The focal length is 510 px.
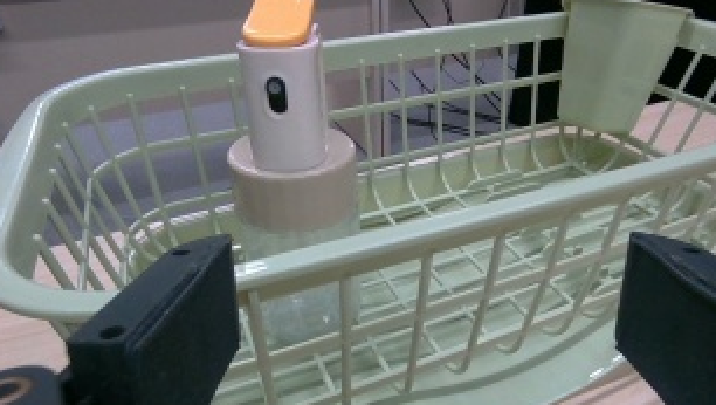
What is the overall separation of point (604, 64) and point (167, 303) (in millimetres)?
375

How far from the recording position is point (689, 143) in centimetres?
54.2

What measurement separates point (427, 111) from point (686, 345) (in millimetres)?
2260

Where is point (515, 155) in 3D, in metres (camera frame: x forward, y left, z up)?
(0.431, -0.136, 0.040)

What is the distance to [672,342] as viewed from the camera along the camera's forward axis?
81 millimetres

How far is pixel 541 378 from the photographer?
0.279 meters

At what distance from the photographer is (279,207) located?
8.86 inches

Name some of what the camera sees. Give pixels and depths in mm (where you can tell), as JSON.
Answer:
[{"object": "small green cup holder", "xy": [609, 64], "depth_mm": 362}, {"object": "pale green wire dish basket", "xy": [19, 284]}, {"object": "orange cap", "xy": [279, 19], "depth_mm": 208}]

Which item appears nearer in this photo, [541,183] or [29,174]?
[29,174]

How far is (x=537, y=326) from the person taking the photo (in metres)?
0.235

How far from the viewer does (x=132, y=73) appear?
12.13 inches

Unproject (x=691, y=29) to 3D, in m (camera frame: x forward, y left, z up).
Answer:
(0.366, -0.248, 0.129)

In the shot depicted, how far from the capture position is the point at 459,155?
41.8 cm

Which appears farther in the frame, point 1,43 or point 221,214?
point 1,43

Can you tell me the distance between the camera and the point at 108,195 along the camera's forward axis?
1.706m

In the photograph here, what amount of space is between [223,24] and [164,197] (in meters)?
0.593

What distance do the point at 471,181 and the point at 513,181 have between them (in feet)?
0.128

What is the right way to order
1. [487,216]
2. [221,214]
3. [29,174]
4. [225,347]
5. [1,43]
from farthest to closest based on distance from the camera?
[1,43]
[221,214]
[29,174]
[487,216]
[225,347]
